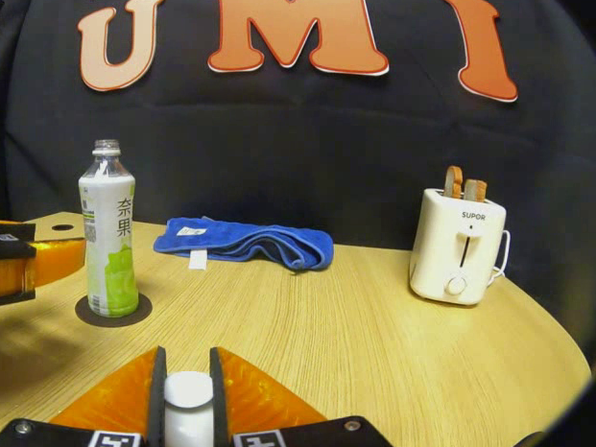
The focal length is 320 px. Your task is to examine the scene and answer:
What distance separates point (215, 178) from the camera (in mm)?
594

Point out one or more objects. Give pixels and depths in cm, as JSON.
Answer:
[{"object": "lid", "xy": [189, 387], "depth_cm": 10.7}]

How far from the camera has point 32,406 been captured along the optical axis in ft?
0.38

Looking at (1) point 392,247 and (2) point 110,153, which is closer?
(2) point 110,153

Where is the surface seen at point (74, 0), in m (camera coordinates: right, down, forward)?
(-0.535, -0.750, 0.455)

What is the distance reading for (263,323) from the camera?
12.45 inches

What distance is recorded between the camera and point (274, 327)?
0.31 m

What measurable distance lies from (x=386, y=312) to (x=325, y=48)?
1.599 ft

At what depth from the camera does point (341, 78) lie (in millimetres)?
492

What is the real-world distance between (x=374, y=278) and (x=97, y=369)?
40.3cm

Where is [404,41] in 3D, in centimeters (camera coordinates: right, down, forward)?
(23.7, -35.5, 43.9)

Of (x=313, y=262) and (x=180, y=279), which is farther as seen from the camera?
(x=313, y=262)

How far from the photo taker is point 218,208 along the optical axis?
0.62 m

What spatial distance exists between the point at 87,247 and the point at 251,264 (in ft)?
0.93

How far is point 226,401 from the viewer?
0.10 meters

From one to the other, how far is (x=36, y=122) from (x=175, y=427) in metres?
0.94

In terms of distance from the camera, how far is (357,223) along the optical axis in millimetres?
592

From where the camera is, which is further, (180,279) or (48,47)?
(48,47)
